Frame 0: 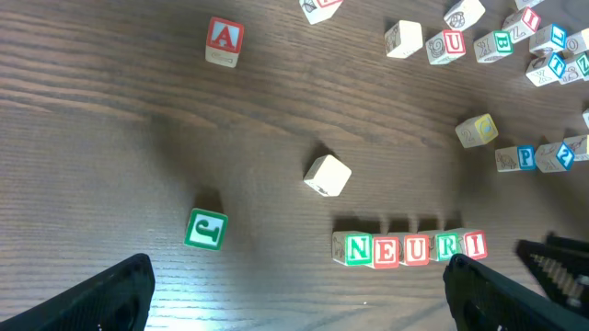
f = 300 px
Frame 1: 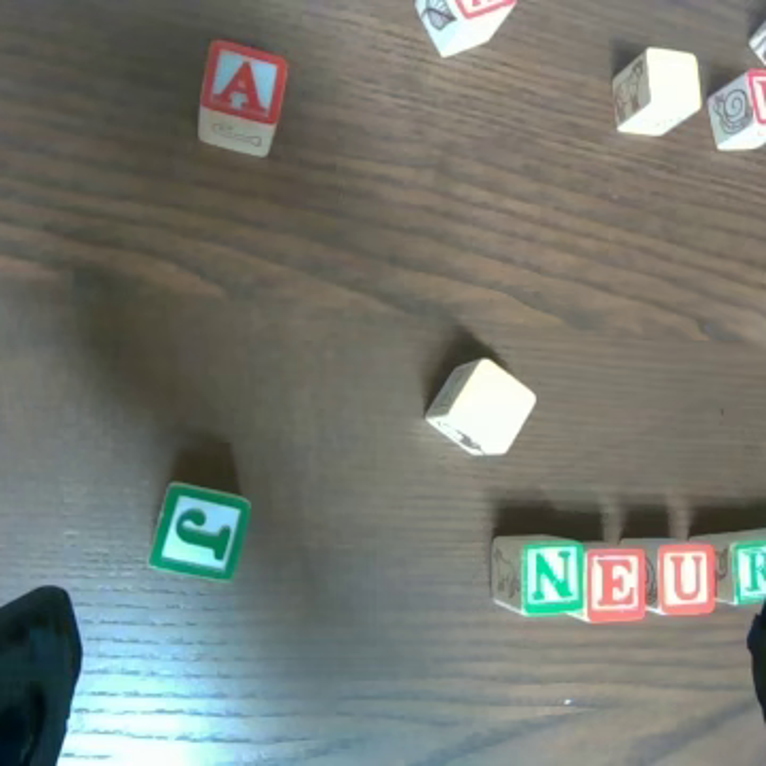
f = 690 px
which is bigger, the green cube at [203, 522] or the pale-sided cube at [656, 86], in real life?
the pale-sided cube

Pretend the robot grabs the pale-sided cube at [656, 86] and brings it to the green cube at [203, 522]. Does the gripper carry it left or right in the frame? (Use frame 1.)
left

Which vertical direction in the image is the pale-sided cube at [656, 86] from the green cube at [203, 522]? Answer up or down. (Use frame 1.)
up

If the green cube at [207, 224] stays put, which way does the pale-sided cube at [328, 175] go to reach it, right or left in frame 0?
left

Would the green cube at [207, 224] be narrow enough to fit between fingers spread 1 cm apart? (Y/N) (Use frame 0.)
N

